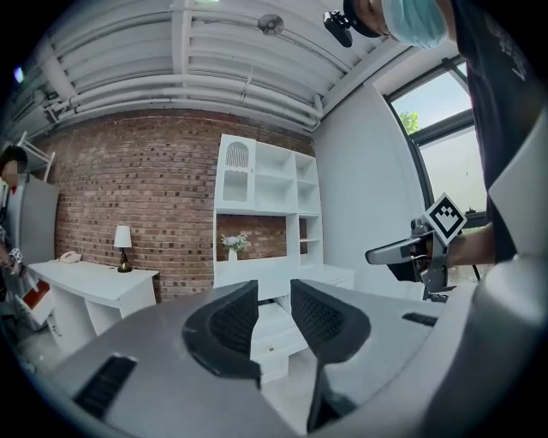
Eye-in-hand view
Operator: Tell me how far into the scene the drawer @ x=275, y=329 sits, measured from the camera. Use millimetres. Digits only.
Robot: 559
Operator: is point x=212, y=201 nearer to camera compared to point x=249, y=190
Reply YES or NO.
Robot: NO
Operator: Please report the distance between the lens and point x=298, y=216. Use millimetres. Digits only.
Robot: 1190
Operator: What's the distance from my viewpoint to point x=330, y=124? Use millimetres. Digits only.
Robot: 1549
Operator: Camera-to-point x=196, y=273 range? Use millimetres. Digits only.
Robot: 1035
